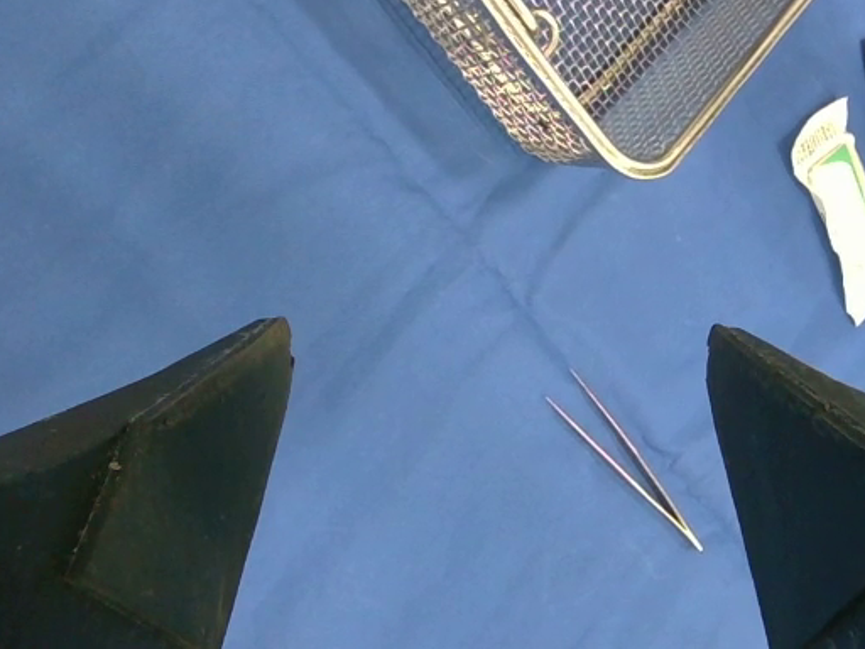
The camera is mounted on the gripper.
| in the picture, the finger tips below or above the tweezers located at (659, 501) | above |
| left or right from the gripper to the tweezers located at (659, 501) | right |
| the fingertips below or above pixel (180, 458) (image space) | above |
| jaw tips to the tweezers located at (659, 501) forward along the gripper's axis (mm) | 58 |
